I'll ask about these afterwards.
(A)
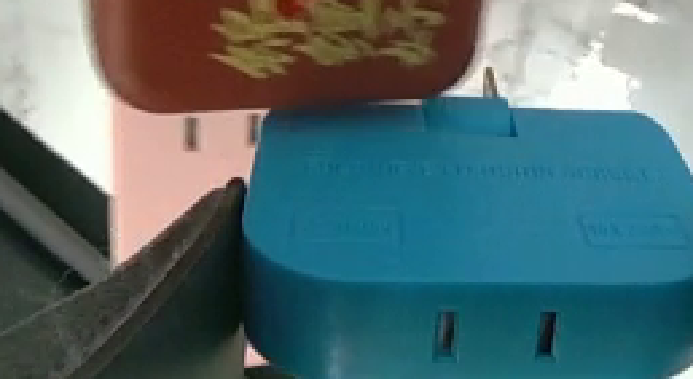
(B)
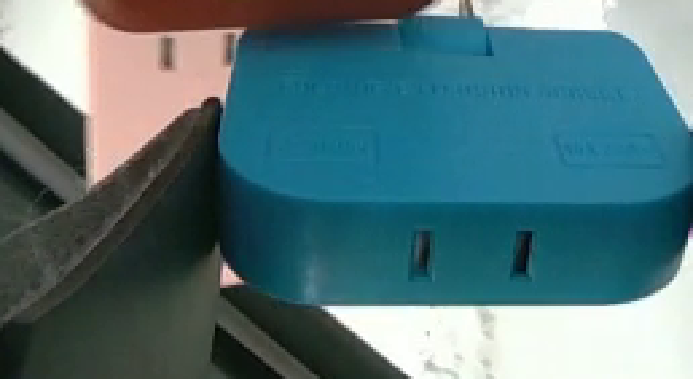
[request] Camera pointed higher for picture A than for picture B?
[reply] yes
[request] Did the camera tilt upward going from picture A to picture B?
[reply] no
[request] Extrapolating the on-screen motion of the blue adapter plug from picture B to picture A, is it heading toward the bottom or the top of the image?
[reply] the bottom
